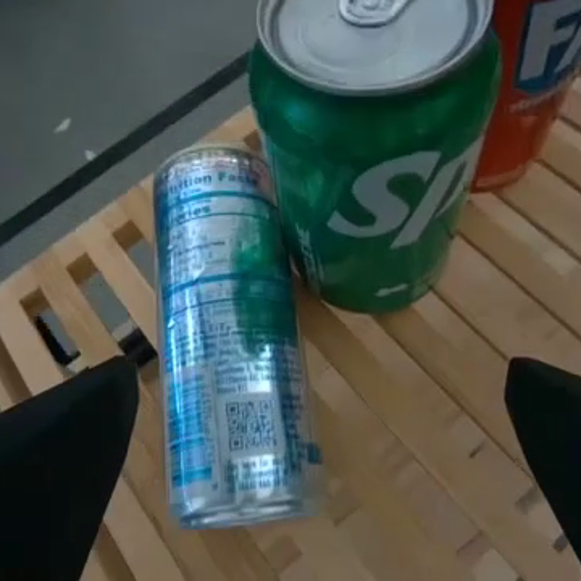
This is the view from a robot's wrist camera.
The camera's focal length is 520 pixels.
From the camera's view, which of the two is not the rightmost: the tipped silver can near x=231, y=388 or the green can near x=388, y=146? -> the tipped silver can
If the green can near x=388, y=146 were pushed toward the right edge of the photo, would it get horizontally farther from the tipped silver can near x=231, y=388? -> yes
